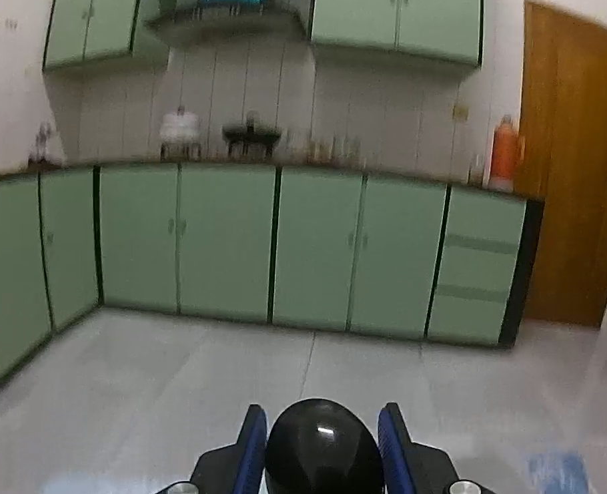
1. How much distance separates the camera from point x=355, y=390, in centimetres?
143.3 cm.
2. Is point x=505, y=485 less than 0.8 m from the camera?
Yes.
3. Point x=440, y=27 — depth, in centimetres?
160.8 cm.
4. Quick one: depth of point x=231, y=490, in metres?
0.075 m.
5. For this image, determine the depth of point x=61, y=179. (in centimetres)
159.1 cm.
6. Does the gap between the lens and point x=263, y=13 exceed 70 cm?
Yes.
